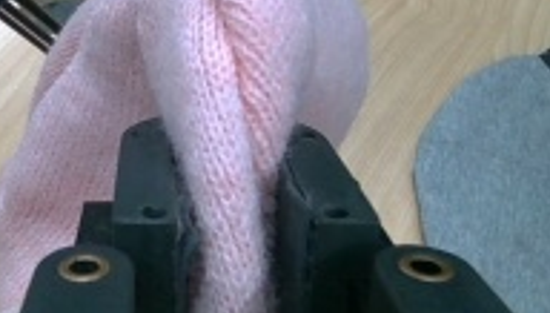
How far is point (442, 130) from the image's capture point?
363 mm

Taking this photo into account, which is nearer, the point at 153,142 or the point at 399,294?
the point at 399,294

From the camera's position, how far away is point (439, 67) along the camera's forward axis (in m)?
0.40

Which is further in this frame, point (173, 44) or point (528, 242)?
point (528, 242)

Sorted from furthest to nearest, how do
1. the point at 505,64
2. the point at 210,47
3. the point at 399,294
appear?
the point at 505,64
the point at 210,47
the point at 399,294

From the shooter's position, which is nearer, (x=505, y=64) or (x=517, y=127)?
(x=517, y=127)

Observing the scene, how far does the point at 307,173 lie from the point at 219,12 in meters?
0.03

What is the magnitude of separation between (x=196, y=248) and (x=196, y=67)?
0.085 ft

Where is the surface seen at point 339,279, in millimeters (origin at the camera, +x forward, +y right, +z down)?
(81, 8, 15)

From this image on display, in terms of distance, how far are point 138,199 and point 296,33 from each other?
37mm

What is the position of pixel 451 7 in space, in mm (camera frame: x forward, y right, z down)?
(434, 113, -98)

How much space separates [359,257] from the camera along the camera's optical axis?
81 millimetres

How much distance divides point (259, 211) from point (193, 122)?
0.02 meters

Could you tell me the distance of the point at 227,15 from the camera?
92 mm

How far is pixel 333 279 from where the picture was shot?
0.265 ft

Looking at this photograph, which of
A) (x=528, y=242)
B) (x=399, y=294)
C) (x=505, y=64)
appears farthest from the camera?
(x=505, y=64)

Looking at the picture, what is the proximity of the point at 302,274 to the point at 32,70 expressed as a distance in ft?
1.04

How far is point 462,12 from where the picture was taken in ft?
1.42

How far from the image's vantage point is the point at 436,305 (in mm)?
68

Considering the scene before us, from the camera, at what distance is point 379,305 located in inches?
2.84

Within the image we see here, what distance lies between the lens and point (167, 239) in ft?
0.25

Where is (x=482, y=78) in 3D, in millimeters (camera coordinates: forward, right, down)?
(388, 117, -45)

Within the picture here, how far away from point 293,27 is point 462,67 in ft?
1.07
